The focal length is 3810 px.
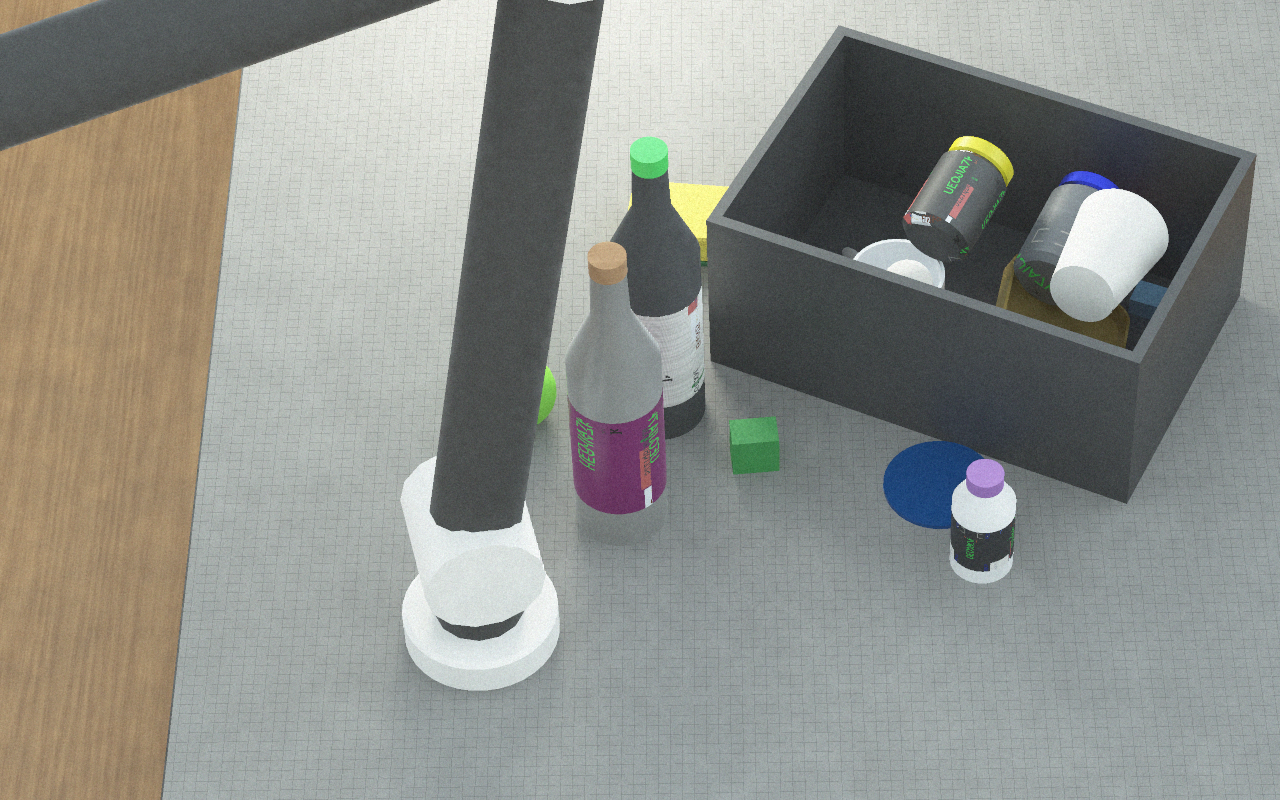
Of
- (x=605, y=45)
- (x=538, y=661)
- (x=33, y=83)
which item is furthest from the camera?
(x=605, y=45)

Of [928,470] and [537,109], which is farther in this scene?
[928,470]

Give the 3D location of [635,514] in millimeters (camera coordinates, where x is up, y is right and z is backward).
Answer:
(-93, -4, -3091)

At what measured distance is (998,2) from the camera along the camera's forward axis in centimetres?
354.2

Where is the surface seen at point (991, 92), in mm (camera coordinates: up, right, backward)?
(261, 298, -3234)

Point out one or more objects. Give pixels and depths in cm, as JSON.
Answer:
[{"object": "cup", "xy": [1107, 253], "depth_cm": 306.0}, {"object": "coaster", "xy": [927, 481], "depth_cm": 314.7}]

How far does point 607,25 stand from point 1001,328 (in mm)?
653

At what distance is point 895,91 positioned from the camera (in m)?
3.288

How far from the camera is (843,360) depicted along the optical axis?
10.396 feet

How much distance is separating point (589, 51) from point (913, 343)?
61.1cm

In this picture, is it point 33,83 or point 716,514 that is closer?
point 33,83

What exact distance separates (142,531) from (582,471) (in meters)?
1.093

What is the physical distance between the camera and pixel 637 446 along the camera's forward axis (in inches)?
119.36

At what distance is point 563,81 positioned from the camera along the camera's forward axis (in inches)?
102.11

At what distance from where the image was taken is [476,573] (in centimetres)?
292.6

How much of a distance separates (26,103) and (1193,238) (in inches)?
45.09

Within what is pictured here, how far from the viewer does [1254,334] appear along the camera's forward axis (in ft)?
10.663

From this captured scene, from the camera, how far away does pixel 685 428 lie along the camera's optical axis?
319.2cm
